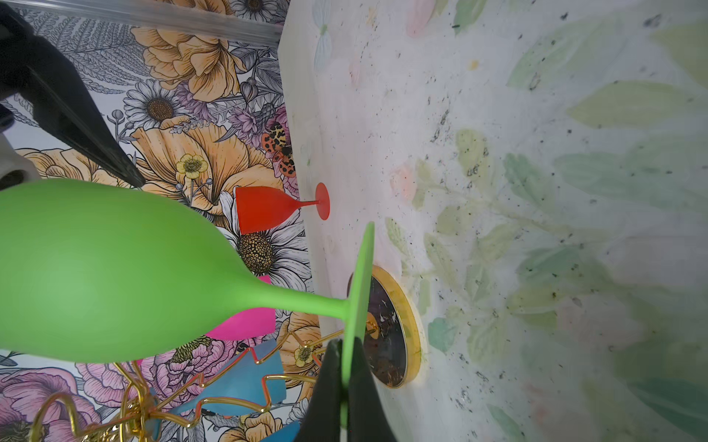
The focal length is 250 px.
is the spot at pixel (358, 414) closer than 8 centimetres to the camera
yes
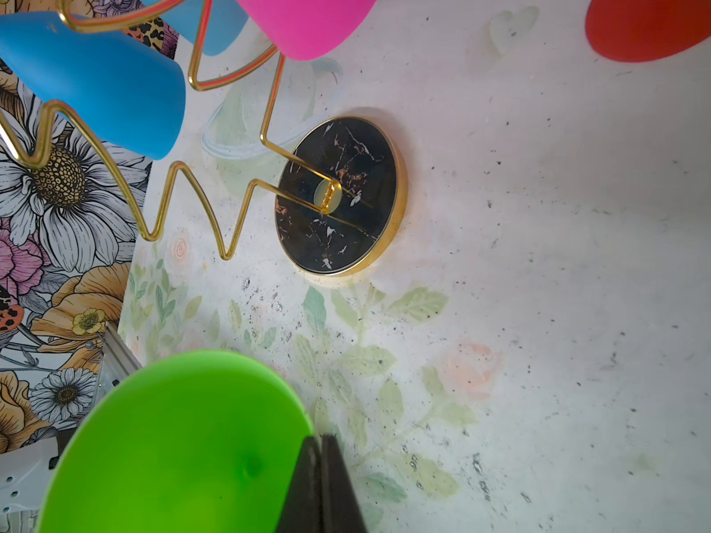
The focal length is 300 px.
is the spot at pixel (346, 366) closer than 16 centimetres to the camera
no
